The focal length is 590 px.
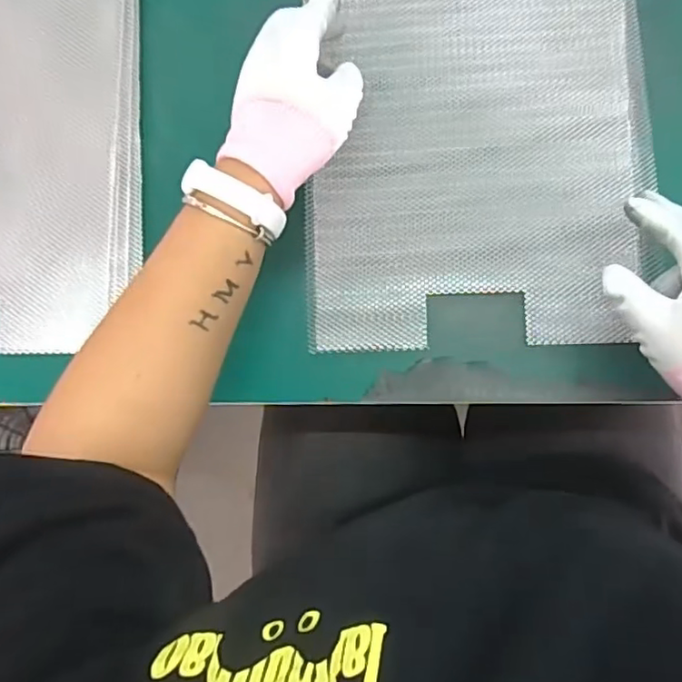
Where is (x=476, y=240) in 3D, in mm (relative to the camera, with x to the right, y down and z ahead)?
(107, -79, 446)

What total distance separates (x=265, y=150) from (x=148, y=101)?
0.171m

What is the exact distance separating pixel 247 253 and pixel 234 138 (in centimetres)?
7.7

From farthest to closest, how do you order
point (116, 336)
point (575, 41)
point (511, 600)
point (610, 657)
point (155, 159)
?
point (155, 159) > point (575, 41) > point (116, 336) > point (511, 600) > point (610, 657)

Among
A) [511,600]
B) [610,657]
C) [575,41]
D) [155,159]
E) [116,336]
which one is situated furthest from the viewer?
[155,159]

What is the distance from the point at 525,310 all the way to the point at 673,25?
0.857 ft

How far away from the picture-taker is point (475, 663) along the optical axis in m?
0.234

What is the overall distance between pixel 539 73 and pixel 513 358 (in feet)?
0.709

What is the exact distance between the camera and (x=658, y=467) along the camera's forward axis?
552mm

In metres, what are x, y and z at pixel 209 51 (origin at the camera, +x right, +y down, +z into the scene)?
(-0.108, -0.244, 0.507)

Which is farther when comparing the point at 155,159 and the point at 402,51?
the point at 155,159

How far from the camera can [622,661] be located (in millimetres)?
235

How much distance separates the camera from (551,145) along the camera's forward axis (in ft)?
1.401

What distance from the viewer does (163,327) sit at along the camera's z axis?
1.214 feet

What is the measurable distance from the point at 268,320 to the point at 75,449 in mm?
157

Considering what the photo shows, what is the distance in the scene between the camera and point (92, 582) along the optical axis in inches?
10.76

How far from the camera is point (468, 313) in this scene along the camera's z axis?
0.446 metres

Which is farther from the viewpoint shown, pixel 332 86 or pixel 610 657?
pixel 332 86

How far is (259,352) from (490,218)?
20.5 cm

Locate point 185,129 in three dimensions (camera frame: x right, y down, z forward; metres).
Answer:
(-0.126, -0.176, 0.503)

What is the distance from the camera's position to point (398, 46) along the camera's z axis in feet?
1.444

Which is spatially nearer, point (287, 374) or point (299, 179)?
point (299, 179)

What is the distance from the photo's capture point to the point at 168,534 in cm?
31.6
